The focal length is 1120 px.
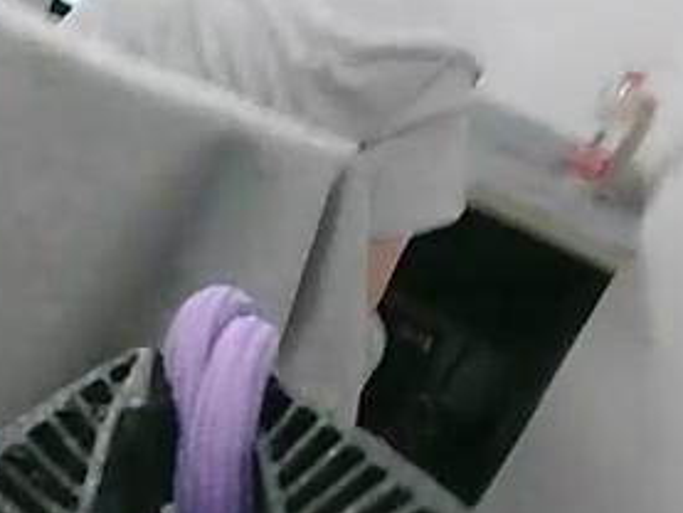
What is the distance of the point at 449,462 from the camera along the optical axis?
2177mm

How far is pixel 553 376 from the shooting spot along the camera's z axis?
81.04 inches

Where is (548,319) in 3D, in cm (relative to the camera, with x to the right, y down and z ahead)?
(36.8, 11.1, 202.7)

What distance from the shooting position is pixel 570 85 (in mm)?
2209

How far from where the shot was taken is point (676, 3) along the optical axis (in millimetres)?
2123

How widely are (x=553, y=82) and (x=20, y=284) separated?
1.654 meters

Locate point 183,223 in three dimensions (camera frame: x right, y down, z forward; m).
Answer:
(-0.105, -0.022, 0.733)

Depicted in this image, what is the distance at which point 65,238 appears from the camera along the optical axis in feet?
2.365

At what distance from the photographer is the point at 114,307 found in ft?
2.430

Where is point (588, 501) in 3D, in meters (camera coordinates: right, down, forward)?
(0.453, 0.451, 2.133)

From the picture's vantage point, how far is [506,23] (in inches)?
86.15

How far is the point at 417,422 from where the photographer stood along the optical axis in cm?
216.1

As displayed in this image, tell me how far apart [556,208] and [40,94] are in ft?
4.036

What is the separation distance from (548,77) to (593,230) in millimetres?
540

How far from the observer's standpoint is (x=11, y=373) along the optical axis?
752mm

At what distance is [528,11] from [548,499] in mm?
934
